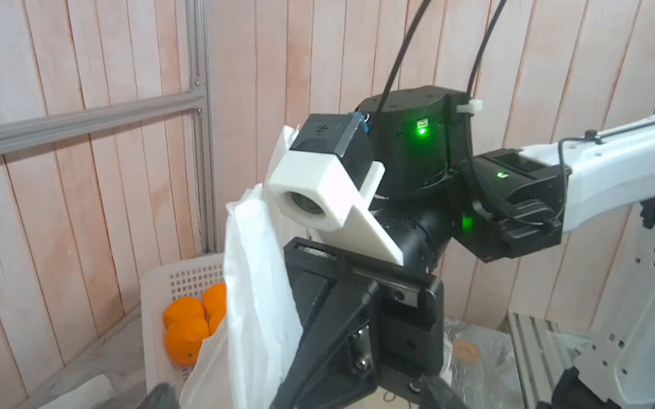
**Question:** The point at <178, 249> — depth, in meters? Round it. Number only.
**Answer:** 0.85

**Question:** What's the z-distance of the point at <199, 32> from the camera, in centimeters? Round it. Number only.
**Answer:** 76

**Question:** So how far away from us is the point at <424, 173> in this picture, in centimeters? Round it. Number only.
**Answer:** 24

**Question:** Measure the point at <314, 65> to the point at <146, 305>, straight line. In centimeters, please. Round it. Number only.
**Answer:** 52

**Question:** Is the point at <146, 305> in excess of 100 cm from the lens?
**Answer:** No

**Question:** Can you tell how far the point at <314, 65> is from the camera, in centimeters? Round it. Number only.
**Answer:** 75

